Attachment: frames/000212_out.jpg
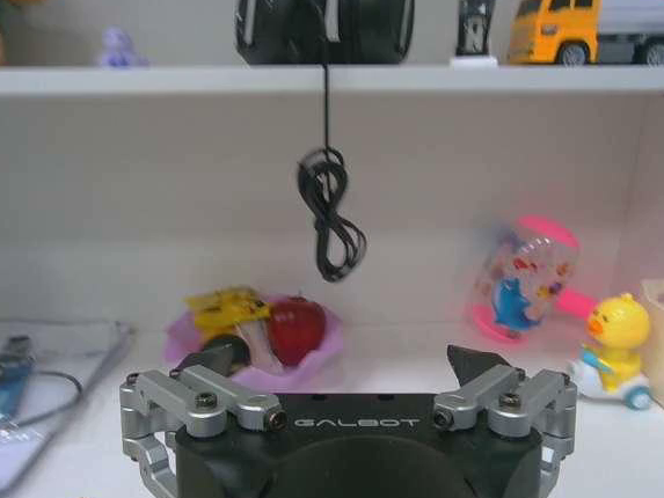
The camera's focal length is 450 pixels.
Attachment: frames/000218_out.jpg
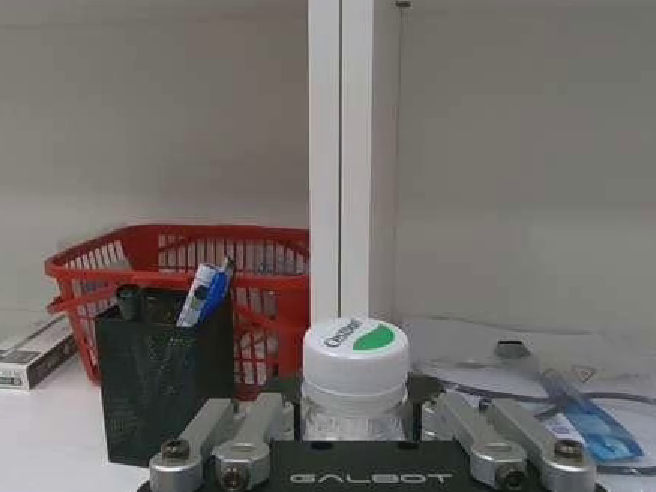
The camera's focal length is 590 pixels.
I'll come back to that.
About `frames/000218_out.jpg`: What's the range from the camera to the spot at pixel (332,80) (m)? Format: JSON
{"result_m": 0.347}
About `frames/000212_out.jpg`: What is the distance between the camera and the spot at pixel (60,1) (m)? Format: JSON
{"result_m": 0.532}
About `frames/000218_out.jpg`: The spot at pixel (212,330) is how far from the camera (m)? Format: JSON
{"result_m": 0.402}
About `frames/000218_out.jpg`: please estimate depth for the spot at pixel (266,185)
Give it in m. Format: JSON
{"result_m": 0.616}
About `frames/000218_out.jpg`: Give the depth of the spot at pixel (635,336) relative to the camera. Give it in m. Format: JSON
{"result_m": 0.584}
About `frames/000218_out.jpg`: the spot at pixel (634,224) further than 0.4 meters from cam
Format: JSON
{"result": true}
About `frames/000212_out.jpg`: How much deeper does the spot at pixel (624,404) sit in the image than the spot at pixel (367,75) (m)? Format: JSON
{"result_m": 0.136}
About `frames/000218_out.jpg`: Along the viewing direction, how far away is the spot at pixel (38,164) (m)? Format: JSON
{"result_m": 0.657}
